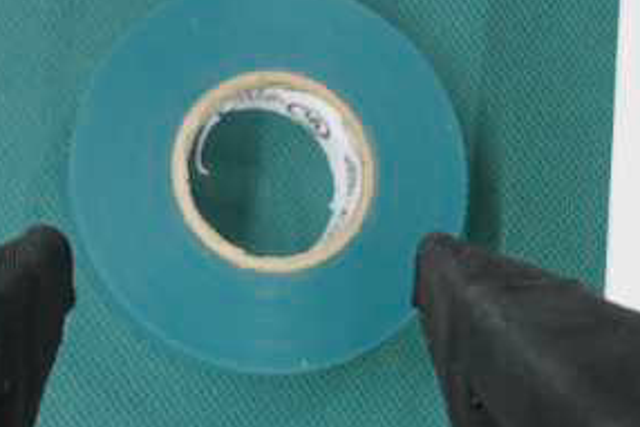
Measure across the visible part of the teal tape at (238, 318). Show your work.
True size ≈ 7.2 cm
Edge pixels: (169, 343), (360, 4)
Apparent size = √((360 - 169)² + (343 - 4)²) = 389 px
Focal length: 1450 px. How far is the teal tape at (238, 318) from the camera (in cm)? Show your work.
Distance = focal length · true size / apparent size = 1450 · 7.2 / 389 = 26.8 cm
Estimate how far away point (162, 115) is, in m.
0.256
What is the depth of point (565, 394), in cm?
10.6
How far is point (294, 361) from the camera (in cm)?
25.3
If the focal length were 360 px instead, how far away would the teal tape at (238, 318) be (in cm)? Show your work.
Distance = focal length · true size / apparent size = 360 · 7.2 / 389 = 6.7 cm
